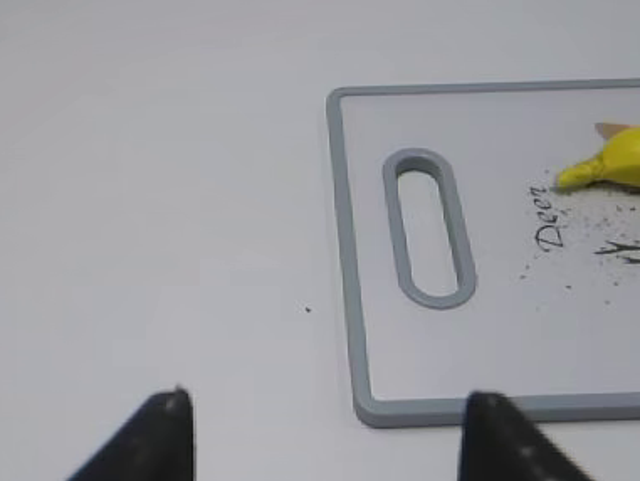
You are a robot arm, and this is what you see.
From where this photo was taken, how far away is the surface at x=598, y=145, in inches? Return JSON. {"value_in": 19.1}
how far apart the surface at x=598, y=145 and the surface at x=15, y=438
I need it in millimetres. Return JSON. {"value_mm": 351}
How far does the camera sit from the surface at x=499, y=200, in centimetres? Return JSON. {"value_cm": 45.7}
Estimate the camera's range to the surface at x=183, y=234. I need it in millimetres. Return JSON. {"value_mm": 446}
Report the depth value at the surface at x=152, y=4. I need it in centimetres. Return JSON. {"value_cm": 58.5}
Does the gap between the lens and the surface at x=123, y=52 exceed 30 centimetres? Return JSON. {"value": true}
